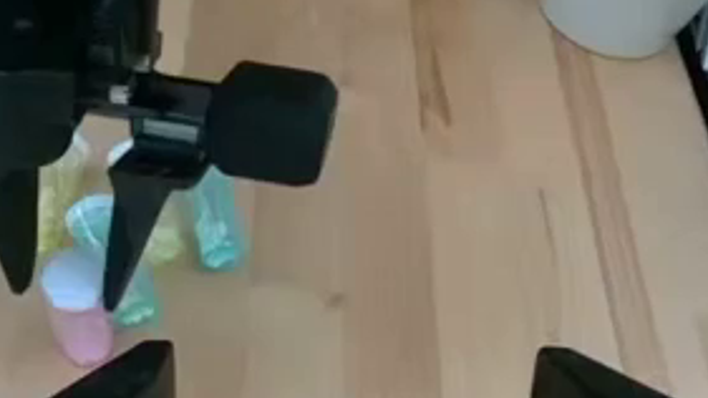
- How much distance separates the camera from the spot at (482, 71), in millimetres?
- 526 mm
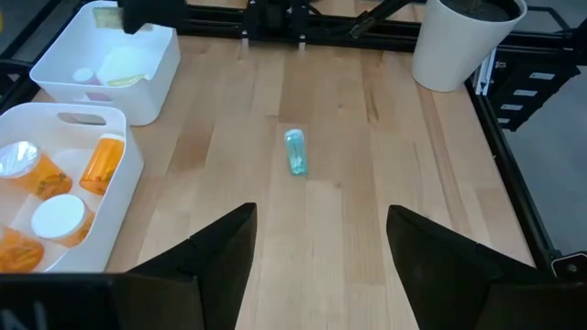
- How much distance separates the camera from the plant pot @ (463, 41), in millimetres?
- 431 mm
